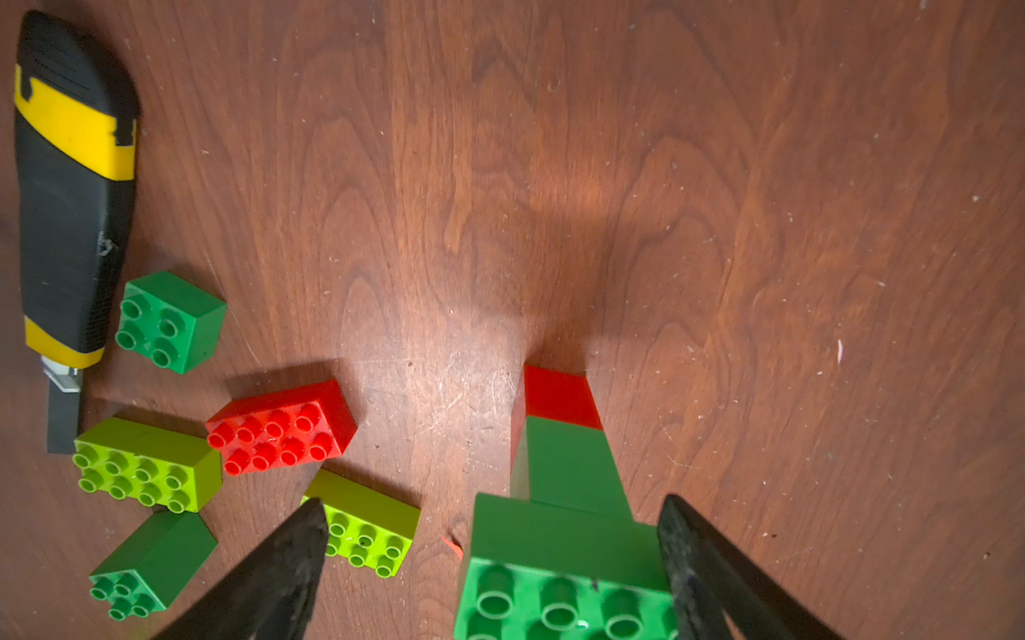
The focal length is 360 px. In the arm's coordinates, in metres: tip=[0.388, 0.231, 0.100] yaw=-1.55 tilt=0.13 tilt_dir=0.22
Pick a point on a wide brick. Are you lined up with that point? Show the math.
Wide brick: at (560, 560)
Going straight down, the gripper lands at: (497, 518)
Error right in the picture ≈ 0.016 m
Error up in the picture ≈ -0.004 m
Picture right, in the arm's axes = (cos(yaw), sin(yaw)) = (cos(-1.55), sin(-1.55)) = (0.021, -1.000)
Picture up, in the arm's axes = (-sin(yaw), cos(yaw)) = (1.000, 0.021)
Move = error right × picture right + error up × picture up = 0.016 × (0.021, -1.000) + (-0.004) × (1.000, 0.021) = (-0.004, -0.016) m
New position = tip + move = (0.388, 0.231) + (-0.004, -0.016) = (0.384, 0.215) m
Length of the move = √((-0.004)² + (-0.016)²) = 0.016 m
Lined up (within 0.02 m)? 0.016 < 0.02, so yes
